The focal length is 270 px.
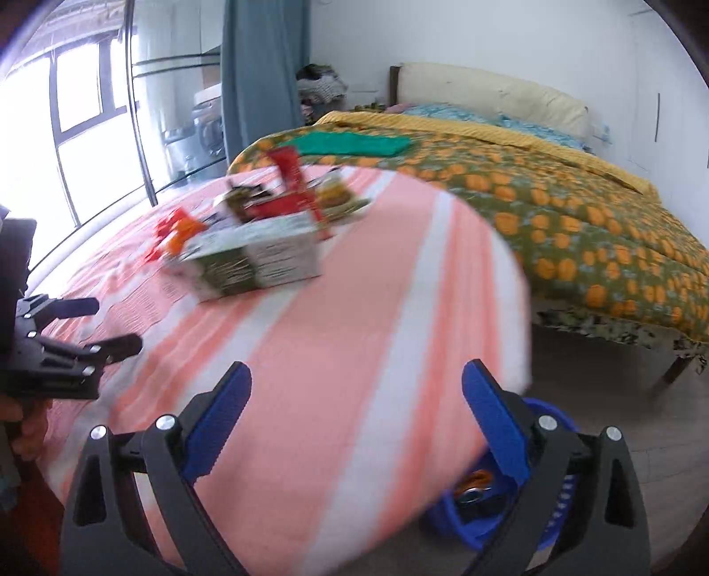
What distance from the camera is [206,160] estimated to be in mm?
2192

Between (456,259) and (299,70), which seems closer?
(456,259)

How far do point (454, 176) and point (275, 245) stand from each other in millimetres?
436

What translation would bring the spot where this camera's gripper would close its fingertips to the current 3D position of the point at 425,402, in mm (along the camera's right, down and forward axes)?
(41, 29, 20)

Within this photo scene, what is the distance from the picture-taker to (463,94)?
63.45 inches

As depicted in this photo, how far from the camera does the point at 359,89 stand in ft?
6.732

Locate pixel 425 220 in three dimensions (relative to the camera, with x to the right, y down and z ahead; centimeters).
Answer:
(9.1, -9.3, 33.6)

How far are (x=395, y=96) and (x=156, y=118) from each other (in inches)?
101.11

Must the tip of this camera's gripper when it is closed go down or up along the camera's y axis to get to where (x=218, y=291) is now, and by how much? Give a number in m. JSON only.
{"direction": "up", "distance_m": 0.038}

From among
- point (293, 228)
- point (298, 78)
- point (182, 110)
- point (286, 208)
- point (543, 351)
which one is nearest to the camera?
point (293, 228)

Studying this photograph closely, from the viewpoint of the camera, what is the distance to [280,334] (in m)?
0.194

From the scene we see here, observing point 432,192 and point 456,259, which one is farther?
point 432,192

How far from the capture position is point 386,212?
354mm

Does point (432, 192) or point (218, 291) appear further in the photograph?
point (432, 192)

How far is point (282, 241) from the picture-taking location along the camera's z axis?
209mm

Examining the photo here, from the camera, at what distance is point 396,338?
0.190 meters

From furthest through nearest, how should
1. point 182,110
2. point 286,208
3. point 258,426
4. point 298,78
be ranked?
point 182,110 → point 298,78 → point 286,208 → point 258,426

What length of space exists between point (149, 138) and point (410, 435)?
11.380 feet

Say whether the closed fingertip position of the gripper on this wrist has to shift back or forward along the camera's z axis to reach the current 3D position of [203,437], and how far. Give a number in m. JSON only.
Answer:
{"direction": "back", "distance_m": 0.061}

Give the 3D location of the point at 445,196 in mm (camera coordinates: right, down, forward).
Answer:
(147, -157, 408)

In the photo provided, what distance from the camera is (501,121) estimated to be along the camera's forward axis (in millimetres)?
1571

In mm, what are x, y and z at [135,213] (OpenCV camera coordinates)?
(-2215, -807, 2001)

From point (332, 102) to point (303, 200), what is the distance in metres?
2.419

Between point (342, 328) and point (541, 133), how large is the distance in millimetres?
2228

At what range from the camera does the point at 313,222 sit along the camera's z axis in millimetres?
224

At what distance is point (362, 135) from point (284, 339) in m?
0.777

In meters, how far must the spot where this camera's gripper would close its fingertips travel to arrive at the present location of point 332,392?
0.040
